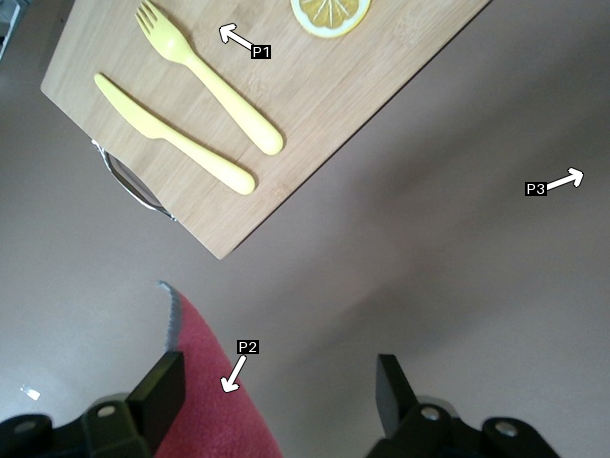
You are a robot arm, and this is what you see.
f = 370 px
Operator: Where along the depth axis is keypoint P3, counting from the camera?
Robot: Approximately 0.274 metres.
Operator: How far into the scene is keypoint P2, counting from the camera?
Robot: About 0.152 metres from the camera.
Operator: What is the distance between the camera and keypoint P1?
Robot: 0.287 metres or so.
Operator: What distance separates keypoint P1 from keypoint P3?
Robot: Around 0.296 metres, point to point.
